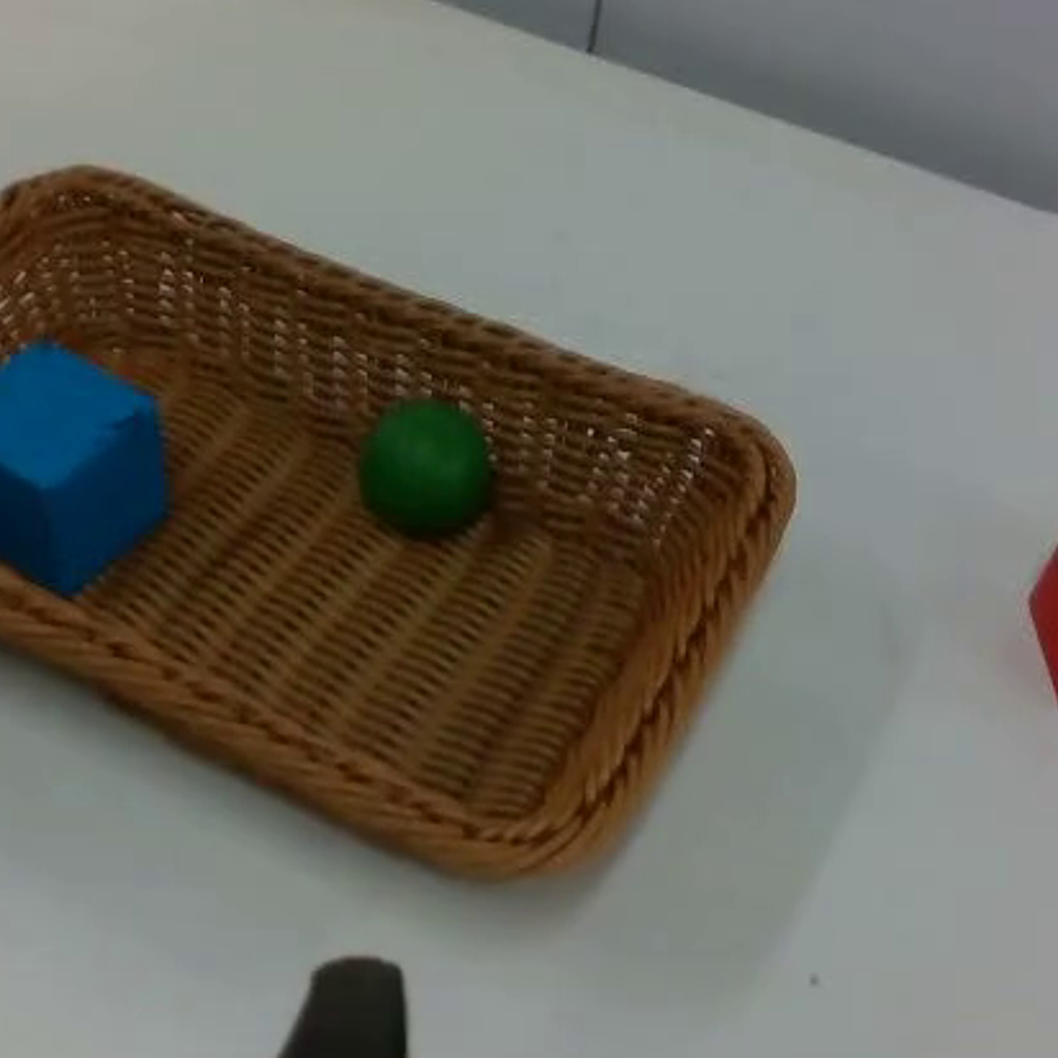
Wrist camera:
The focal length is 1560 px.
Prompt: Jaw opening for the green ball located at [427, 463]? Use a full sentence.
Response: For the green ball located at [427, 463], the width is 4.4 cm.

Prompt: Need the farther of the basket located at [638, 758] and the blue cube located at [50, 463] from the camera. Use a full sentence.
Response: Of the basket located at [638, 758] and the blue cube located at [50, 463], the one sitting further away is the blue cube.

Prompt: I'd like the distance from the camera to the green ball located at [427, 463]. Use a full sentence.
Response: The range from the camera to the green ball located at [427, 463] is 50.6 cm.

